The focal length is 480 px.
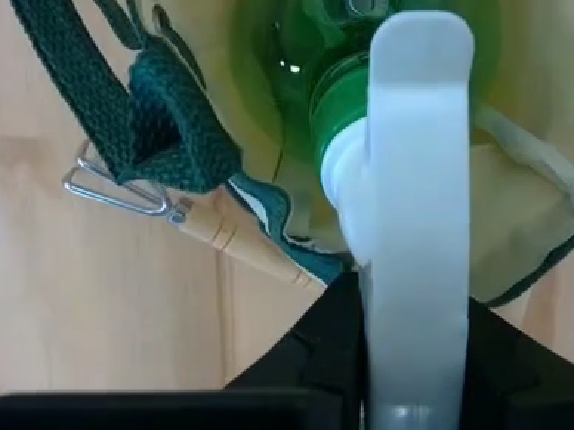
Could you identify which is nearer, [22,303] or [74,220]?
[74,220]

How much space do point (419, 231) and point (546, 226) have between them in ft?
0.225

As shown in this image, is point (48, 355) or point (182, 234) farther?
point (48, 355)

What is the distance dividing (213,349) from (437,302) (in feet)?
0.836

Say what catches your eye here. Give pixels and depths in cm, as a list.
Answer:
- green spray bottle [351,28]: 13.1 cm

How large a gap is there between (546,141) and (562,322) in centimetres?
20.8

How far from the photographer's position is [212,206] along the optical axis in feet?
0.829

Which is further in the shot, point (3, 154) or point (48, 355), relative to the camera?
point (48, 355)

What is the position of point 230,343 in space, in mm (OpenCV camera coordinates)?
(-34, 79, 302)

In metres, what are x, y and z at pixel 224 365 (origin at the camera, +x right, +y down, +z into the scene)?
(-0.039, 0.095, 0.311)

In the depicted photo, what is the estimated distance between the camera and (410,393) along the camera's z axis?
0.235 feet

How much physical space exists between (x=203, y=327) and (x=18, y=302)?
10.6 cm

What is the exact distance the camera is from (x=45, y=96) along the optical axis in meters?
0.243

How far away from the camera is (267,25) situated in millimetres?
145

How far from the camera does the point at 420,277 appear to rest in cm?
7.0

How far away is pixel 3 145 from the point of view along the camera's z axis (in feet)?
0.839

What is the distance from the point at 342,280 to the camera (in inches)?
4.04

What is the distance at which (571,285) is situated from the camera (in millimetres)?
270
